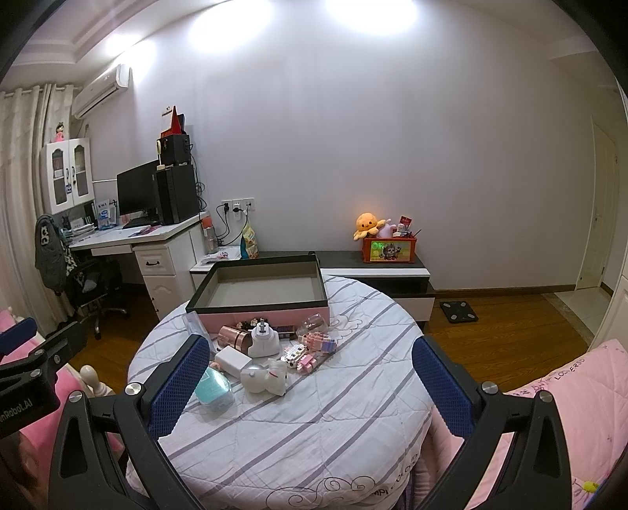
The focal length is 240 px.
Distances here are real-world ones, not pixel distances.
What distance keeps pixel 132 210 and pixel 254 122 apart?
1.188 meters

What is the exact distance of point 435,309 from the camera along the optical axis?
1.608 metres

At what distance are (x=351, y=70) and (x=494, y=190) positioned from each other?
1331mm

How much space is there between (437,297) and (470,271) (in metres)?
0.359

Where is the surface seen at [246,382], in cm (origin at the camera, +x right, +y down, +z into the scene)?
(-8.9, 16.1, 30.8)

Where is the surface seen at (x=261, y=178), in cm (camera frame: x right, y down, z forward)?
(-32.5, -61.0, 153.4)

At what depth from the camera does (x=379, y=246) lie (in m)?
1.425

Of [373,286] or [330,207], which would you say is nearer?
[373,286]

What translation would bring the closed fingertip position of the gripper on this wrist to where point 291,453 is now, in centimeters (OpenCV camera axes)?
(-2.3, 18.5, 9.8)

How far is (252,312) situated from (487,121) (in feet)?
6.383

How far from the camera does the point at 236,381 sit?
1.109 ft

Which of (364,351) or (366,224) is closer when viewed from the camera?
(364,351)

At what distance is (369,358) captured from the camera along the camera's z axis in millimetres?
372

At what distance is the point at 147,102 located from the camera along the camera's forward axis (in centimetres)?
130.7

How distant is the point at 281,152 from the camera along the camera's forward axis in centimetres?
145.2

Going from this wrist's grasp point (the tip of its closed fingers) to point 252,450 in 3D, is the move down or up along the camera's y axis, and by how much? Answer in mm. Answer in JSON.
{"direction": "down", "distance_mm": 186}

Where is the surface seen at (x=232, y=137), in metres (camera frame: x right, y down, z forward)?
(-0.528, -0.899, 1.425)

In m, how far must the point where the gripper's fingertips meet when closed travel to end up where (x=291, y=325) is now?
0.331

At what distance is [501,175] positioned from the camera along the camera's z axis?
4.237 ft

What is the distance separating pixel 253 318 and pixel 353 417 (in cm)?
25.3

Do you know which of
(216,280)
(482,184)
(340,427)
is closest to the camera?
(340,427)

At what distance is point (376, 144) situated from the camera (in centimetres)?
136.6

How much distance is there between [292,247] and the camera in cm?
171.3

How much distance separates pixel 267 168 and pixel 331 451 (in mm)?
1582

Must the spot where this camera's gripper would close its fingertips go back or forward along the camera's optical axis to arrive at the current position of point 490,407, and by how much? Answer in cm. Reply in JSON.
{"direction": "back", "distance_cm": 7.9}

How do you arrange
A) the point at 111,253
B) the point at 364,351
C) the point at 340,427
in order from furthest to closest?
1. the point at 111,253
2. the point at 364,351
3. the point at 340,427

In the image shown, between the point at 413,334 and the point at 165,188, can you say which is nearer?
the point at 413,334
